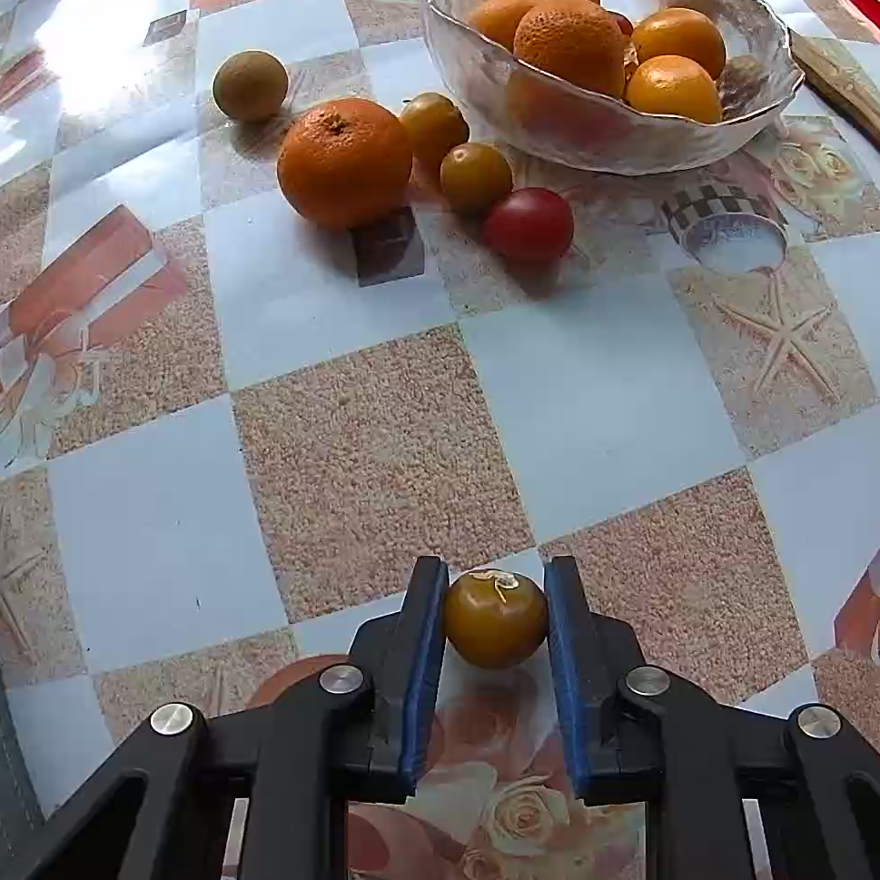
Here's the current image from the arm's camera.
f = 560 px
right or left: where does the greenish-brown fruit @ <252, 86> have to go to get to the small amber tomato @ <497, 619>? Right.
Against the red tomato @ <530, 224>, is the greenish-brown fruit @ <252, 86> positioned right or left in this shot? Left.
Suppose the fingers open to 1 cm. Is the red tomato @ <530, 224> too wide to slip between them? Yep.
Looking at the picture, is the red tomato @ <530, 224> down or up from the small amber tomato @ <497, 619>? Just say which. Up.
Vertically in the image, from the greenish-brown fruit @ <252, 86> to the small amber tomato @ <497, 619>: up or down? Down.
